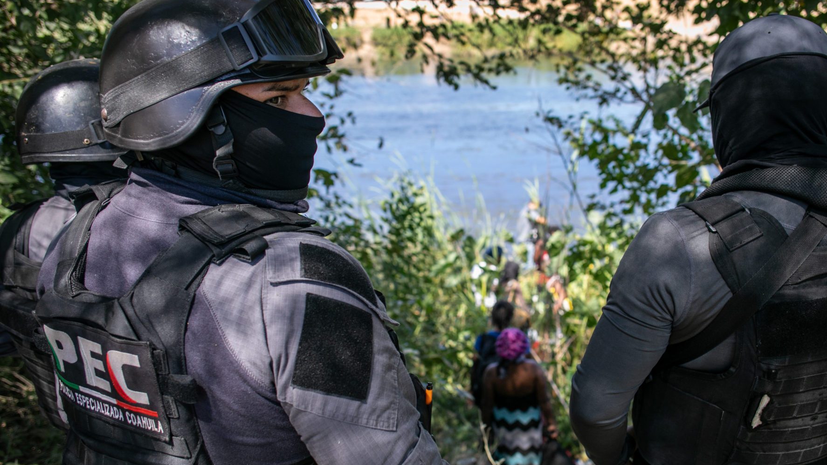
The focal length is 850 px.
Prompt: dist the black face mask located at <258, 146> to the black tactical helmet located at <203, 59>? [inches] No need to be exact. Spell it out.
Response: Four inches.

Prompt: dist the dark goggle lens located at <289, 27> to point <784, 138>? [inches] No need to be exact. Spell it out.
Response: Twenty-four inches.

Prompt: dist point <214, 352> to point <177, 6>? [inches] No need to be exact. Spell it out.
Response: Fifteen inches.

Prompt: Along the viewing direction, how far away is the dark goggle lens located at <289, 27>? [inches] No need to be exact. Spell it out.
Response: Thirty-seven inches.

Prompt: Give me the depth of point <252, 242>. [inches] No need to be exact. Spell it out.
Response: Thirty-two inches.

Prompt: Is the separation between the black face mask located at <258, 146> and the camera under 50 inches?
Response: Yes.

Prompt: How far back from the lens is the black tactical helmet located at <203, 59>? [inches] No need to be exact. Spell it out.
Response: Thirty-five inches.

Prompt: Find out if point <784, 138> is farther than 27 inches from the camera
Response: Yes.

